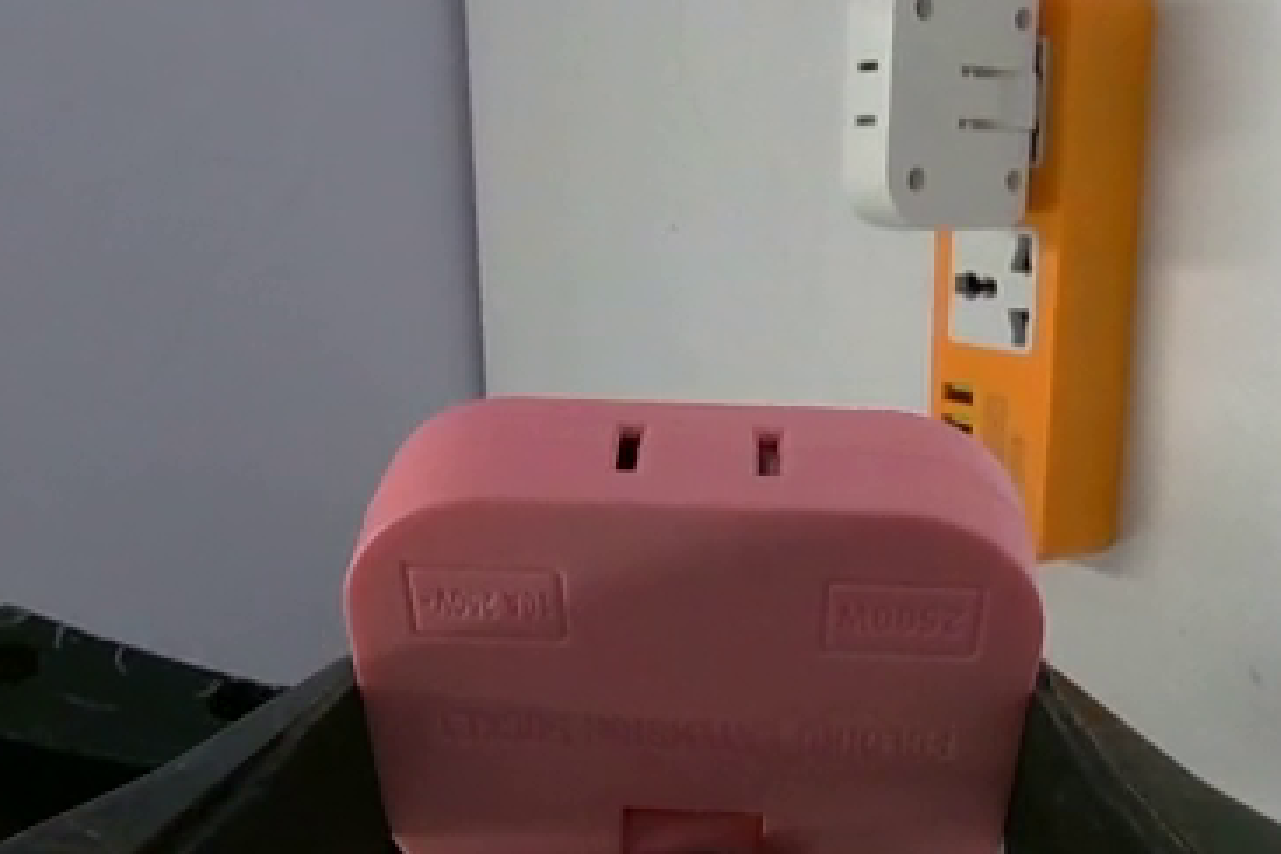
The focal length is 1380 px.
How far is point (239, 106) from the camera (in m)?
0.68
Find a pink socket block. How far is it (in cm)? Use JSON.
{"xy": [659, 635], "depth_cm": 12.8}
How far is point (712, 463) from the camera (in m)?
0.12
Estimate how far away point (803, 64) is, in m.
0.49
